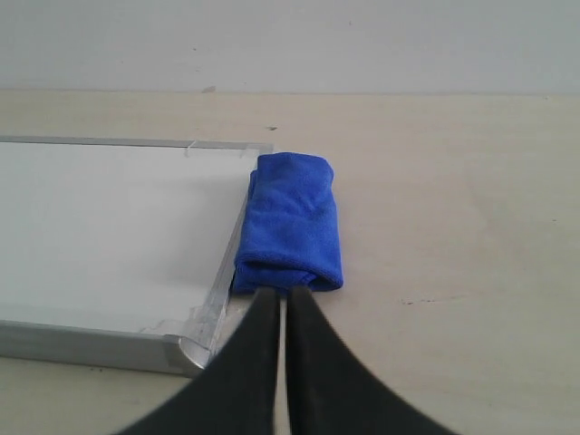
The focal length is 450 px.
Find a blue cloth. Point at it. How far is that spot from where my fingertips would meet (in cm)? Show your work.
Where the fingertips would meet: pixel (286, 317), depth ~ 12.0 cm
Blue cloth: pixel (288, 249), depth ~ 34.1 cm
Ahead = object depth - fingertip depth = 34.1 - 12.0 = 22.1 cm
Right of the fingertips ~ 0.0 cm
Down from the fingertips ~ 0.7 cm
Distance = sqrt(ahead**2 + right**2 + down**2) = sqrt(22.1**2 + 0.0**2 + 0.7**2) = 22.1 cm
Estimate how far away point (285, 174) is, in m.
0.416
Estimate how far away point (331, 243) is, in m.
0.368
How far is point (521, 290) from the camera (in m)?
0.344
